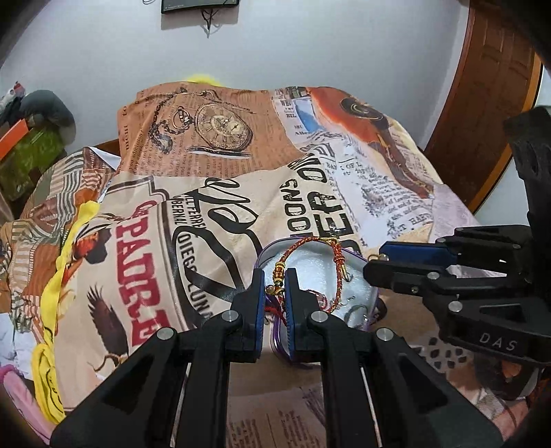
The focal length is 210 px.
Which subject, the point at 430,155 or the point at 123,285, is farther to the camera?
the point at 430,155

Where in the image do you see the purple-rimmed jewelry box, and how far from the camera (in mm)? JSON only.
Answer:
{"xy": [357, 289], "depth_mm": 154}

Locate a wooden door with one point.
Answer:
(489,86)

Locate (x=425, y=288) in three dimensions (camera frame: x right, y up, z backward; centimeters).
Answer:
(7.7, -3.4, -8.5)

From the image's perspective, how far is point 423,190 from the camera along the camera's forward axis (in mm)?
305

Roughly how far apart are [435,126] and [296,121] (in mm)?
1907

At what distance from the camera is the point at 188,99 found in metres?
0.363

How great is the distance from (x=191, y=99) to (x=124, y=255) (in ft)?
1.186

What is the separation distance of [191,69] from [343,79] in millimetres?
967

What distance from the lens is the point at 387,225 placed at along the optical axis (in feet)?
0.728

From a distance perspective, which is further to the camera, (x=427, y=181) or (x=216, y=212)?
(x=427, y=181)

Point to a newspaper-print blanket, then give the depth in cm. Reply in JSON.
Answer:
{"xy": [213, 193], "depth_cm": 26.2}

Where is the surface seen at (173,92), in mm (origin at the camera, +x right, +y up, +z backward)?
(-221, 280, -354)

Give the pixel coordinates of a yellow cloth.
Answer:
(58, 275)

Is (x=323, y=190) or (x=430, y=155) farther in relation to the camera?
(x=430, y=155)

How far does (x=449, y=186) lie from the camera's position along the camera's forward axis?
145.5 cm

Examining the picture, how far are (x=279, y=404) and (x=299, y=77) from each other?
4.689 ft

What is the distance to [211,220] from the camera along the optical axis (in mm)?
206

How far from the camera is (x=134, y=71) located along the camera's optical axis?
748 millimetres

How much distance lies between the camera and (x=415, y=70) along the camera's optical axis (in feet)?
3.603

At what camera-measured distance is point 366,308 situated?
0.143 metres
